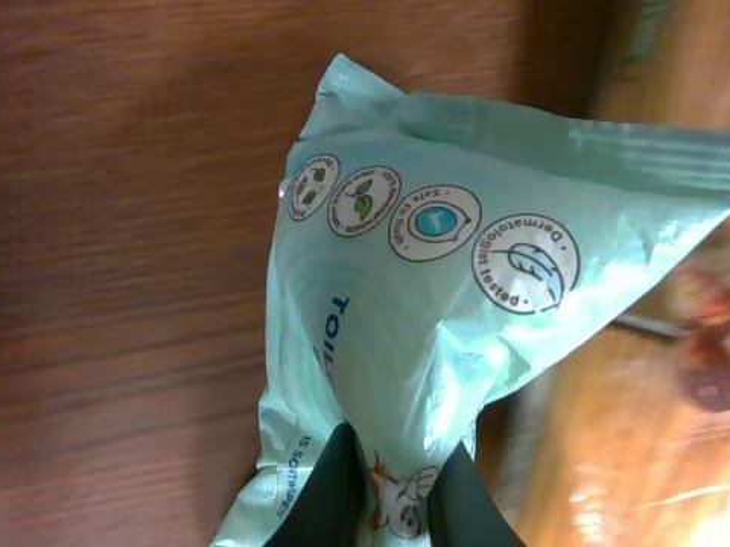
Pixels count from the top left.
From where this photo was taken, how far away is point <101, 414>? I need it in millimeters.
119mm

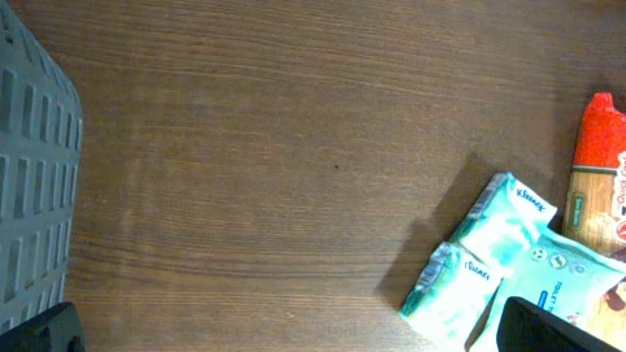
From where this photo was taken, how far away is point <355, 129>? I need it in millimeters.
366mm

